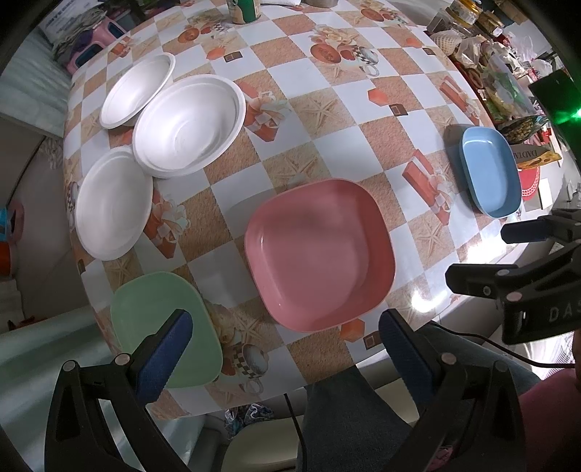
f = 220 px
How far into the scene is the large white bowl located at x=189, y=123, counting from the camera? Tell me briefly.
About 0.240m from the camera.
How far are the white plate located at x=112, y=207 and point x=202, y=278 from each other? Answer in a sentence.
The distance is about 0.165m.
Let me know the depth of the white plate located at x=112, y=207. Answer in a sentence.
I'd estimate 0.230m.
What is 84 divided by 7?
84 divided by 7 is 12.
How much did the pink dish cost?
The photo doesn't show what the pink dish cost, so I can't tell.
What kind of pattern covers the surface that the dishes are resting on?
A checkered pattern with starfish and shells
Kindly provide the distance between the smaller white bowl located at x=138, y=90 and the large white bowl located at x=189, y=123. Tell me briefly.
Best guess: 0.147m.
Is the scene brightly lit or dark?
Brightly lit
